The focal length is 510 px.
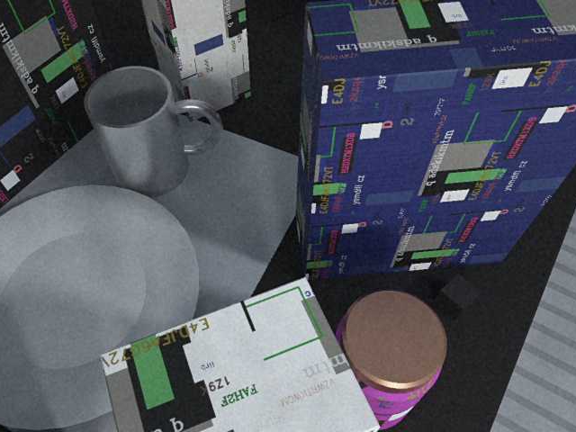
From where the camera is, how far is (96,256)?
1.375ft

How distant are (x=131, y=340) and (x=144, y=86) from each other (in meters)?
0.212

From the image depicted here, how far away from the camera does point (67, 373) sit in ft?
1.193

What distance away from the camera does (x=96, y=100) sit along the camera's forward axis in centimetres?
41.5

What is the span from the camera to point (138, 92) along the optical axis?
43.9 centimetres

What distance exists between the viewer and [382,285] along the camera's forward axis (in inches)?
16.33

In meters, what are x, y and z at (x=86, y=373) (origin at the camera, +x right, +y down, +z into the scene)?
(-0.145, 0.114, 0.362)

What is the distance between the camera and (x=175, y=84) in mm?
492

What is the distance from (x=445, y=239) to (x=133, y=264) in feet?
0.802

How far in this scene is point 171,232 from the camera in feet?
1.385

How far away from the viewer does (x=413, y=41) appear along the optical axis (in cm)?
25.7

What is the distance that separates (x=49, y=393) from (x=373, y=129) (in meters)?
0.283

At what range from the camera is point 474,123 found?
0.280 m

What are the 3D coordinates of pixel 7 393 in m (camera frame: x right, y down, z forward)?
(-0.197, 0.125, 0.350)

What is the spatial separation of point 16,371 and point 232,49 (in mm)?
321

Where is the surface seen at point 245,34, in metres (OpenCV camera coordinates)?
(-0.039, -0.164, 0.464)

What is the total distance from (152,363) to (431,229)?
0.228 m

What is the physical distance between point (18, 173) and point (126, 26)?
24.1cm
